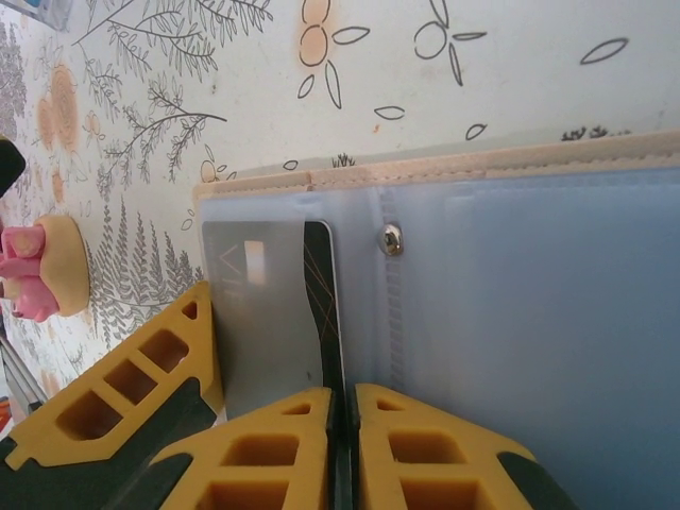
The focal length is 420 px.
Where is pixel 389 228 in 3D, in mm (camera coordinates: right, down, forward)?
(10, -5, 88)

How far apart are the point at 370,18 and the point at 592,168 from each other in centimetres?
5.3

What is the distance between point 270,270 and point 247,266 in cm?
1.0

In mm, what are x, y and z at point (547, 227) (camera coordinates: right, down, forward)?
(33, -4, 67)

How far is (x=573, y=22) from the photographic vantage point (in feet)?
0.203

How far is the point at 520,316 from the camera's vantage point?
0.238ft

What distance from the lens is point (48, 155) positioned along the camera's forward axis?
0.866ft

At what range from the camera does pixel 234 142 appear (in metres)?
0.125

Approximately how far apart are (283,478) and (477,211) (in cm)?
5.3

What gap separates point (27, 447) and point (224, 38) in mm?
112

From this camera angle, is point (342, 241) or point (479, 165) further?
point (342, 241)

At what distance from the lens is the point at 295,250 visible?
0.104 meters

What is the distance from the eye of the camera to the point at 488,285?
7.6 cm

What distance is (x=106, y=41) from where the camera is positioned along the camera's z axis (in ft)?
0.576

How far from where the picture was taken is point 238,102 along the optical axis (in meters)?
0.120

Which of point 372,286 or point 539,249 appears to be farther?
point 372,286

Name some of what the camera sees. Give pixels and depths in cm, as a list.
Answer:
- dark card (324, 308): 10.0 cm

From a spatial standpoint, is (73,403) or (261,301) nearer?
(73,403)
